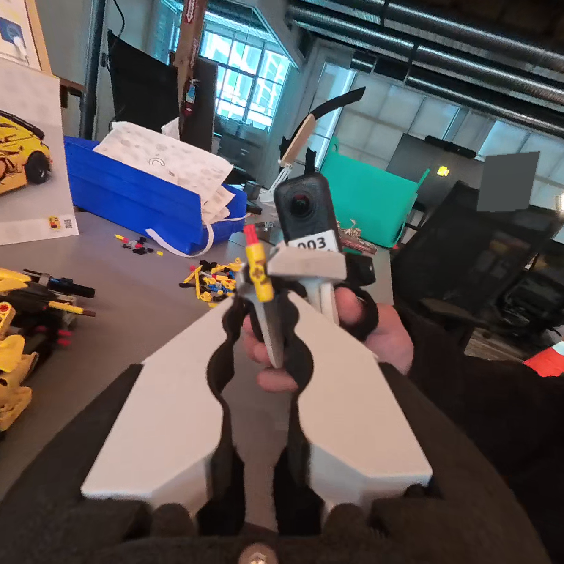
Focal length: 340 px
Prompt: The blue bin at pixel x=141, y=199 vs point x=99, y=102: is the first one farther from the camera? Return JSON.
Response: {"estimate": false}

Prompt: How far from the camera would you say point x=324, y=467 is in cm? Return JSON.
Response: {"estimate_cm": 6.5}

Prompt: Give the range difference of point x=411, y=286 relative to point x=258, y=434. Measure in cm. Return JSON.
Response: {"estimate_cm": 105.6}

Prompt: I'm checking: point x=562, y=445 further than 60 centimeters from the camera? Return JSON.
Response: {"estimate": false}

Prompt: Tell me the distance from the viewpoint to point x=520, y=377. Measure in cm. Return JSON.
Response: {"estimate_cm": 32.6}

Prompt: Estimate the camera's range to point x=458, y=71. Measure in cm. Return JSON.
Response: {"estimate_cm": 533.5}

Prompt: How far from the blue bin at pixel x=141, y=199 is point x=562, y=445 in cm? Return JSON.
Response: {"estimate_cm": 61.5}

